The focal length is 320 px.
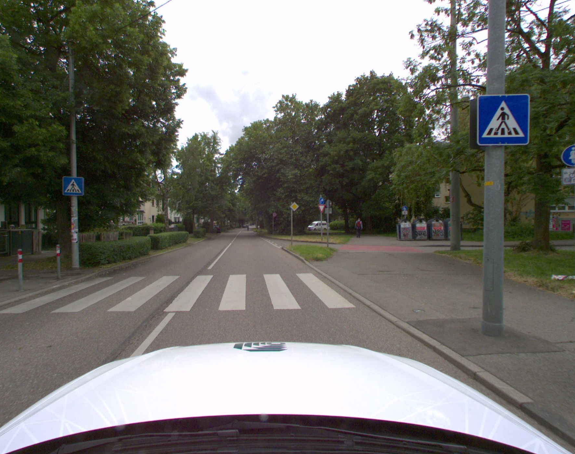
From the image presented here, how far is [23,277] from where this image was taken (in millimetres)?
8249

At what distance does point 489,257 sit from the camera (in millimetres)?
11565

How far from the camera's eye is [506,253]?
13.0 metres

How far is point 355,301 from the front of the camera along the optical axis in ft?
21.2

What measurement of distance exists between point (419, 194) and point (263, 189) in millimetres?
36920

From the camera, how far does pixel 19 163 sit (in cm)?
802

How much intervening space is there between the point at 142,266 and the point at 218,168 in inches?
1514

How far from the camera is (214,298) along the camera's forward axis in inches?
259

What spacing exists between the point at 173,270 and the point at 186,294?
399cm

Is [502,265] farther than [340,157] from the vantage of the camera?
No

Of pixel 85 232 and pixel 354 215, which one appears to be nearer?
pixel 85 232

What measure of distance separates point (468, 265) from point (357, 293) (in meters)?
5.59

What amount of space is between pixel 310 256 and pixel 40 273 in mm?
9468

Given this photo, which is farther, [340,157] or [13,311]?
[340,157]

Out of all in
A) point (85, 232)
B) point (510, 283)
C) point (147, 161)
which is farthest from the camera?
point (85, 232)

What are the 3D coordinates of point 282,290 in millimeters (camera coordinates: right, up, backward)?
(-166, -1463, -7457)

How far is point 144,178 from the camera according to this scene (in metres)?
15.0

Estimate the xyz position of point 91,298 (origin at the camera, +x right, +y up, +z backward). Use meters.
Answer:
(-4.21, -1.51, -6.36)

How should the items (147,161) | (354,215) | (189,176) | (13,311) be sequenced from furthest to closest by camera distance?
(354,215), (189,176), (147,161), (13,311)

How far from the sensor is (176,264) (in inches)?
477

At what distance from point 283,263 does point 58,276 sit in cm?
745

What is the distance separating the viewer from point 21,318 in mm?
4891

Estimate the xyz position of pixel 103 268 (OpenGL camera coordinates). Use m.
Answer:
(-6.51, -1.45, -10.53)
